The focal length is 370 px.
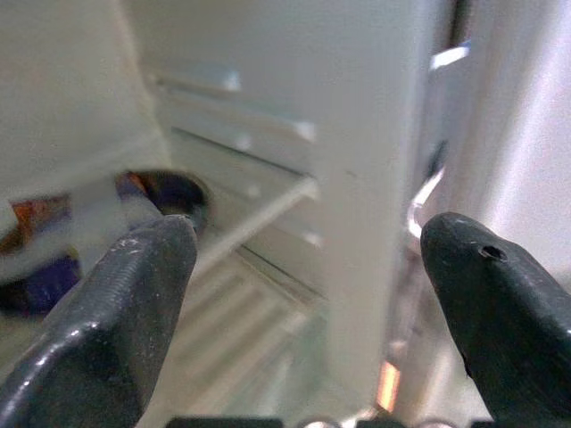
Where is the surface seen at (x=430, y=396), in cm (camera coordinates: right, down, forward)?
(16.1, 20.8, 41.5)

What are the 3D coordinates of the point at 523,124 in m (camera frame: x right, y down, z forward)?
(0.133, -0.052, 0.205)

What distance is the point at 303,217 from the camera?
415 mm

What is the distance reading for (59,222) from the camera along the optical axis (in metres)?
0.295

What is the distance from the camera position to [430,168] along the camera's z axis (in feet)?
0.937

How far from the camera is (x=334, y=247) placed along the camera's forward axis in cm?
41.4

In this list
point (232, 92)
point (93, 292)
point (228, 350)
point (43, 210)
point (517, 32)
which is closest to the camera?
point (93, 292)

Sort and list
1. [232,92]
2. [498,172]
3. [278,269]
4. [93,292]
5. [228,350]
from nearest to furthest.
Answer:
[93,292] < [498,172] < [232,92] < [228,350] < [278,269]

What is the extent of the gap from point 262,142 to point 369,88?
0.143 metres

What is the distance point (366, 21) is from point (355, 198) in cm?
15.7

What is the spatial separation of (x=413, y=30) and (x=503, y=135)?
3.54 inches

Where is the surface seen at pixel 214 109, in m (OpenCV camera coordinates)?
(-0.085, -0.119, 0.407)

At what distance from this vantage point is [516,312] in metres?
0.064

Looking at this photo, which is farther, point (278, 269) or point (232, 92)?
point (278, 269)

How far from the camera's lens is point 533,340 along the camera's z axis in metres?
0.060

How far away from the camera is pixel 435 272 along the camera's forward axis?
95 mm

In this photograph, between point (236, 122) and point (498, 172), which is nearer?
point (498, 172)

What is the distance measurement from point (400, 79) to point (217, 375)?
354 millimetres

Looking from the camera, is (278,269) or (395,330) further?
(278,269)

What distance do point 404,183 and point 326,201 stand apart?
0.091 metres

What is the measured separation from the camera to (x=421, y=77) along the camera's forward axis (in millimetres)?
251

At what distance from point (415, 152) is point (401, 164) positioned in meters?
0.018

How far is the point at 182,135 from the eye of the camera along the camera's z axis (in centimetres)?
47.5
